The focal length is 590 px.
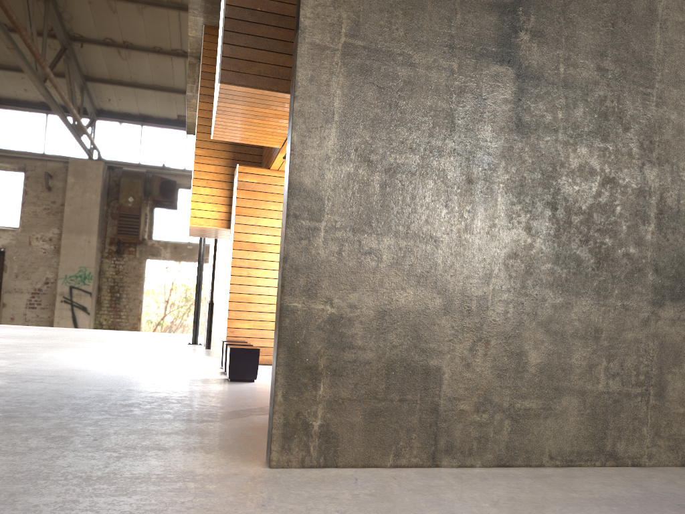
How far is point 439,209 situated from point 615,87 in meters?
1.44

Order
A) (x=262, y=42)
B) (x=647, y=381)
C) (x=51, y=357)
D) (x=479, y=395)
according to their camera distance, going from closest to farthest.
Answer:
(x=479, y=395) < (x=647, y=381) < (x=262, y=42) < (x=51, y=357)

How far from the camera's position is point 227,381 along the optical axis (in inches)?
265

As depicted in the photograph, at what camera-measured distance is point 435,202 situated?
333cm

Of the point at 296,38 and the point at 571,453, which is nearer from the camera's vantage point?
the point at 296,38

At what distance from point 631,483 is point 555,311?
1.01 m

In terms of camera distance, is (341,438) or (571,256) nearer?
(341,438)

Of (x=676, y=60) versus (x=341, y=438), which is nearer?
(x=341, y=438)

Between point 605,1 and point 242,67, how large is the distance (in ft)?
11.6

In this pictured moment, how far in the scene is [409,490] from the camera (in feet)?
9.22

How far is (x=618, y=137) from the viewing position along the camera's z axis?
12.0ft

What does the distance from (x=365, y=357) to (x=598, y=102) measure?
2136 millimetres

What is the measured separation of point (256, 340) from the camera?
9156 millimetres

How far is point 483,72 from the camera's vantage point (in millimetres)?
3443

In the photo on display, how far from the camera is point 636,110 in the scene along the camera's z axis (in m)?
3.70

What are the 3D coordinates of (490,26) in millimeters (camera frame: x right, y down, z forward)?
(867, -1521, 3466)

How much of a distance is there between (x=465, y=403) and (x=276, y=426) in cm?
107

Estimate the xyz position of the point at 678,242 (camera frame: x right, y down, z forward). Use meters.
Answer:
(2.12, -0.28, 3.74)

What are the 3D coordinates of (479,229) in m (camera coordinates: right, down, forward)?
(0.79, -0.33, 3.40)

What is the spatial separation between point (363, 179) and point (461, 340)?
1058mm

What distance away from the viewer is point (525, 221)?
3474mm

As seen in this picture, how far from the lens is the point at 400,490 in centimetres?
279

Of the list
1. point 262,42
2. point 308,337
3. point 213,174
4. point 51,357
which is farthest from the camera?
point 213,174
